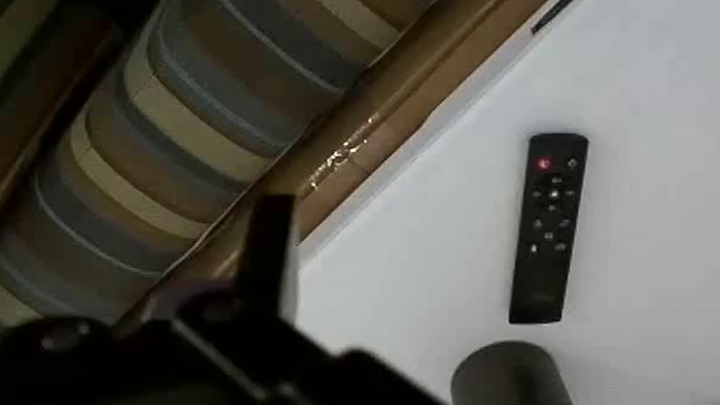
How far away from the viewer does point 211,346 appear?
0.361 feet

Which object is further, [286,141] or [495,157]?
[286,141]

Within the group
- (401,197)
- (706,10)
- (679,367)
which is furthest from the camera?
(679,367)

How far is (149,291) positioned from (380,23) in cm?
30.4

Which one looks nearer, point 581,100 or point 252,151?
point 581,100

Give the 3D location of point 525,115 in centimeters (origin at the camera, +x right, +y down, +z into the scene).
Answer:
(10.7, -5.7, 56.5)

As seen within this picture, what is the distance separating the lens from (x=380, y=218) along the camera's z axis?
1.975 ft

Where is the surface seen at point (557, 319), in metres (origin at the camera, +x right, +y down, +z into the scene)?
(0.145, 0.085, 0.650)

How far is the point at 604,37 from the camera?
539mm

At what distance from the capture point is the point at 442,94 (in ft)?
1.884

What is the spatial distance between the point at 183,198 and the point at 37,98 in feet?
0.450

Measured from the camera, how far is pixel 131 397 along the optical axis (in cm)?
11.2

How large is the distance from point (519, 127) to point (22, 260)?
0.385 m

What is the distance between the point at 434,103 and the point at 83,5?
1.040 feet

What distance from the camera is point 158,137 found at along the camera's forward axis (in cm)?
62.0

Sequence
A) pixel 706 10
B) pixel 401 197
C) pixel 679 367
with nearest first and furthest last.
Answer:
pixel 706 10 → pixel 401 197 → pixel 679 367

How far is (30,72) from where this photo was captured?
665 mm

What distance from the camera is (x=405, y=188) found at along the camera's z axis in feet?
1.939

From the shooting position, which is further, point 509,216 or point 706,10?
point 509,216

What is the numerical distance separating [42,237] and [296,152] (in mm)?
200

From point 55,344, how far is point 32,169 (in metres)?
0.605

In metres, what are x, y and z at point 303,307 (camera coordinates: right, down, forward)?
(-0.040, 0.074, 0.637)

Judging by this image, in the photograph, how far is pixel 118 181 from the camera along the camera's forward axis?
2.096 ft
